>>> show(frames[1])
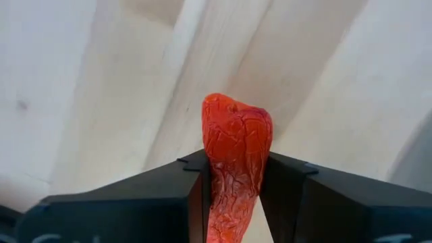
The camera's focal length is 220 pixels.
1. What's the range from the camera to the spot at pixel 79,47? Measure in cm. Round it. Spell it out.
thirteen centimetres
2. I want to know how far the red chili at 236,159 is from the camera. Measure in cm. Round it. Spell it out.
nine centimetres
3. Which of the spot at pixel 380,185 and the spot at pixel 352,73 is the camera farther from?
the spot at pixel 352,73
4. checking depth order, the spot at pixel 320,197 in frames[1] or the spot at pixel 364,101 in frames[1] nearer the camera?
the spot at pixel 320,197 in frames[1]
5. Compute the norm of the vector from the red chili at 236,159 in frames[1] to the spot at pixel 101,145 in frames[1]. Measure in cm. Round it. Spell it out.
eleven centimetres
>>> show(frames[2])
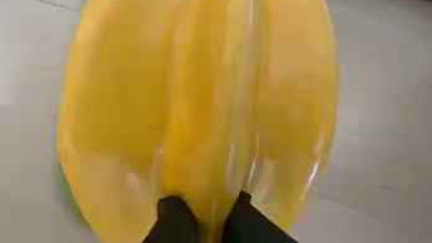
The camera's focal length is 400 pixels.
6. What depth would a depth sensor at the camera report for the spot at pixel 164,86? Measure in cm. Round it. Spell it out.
ten centimetres
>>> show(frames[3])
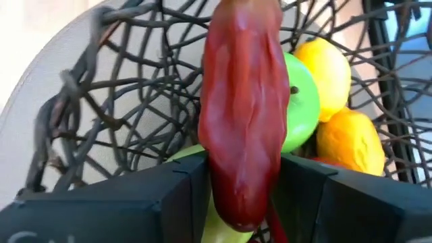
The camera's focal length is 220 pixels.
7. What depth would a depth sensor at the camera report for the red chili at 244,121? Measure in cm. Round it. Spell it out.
eight centimetres
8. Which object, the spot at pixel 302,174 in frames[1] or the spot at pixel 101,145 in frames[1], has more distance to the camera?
the spot at pixel 101,145 in frames[1]
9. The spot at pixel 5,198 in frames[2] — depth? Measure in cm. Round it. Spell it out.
nineteen centimetres
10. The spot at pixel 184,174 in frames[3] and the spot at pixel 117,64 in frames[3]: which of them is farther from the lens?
the spot at pixel 117,64 in frames[3]
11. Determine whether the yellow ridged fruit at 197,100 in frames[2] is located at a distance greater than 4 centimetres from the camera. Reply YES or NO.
YES
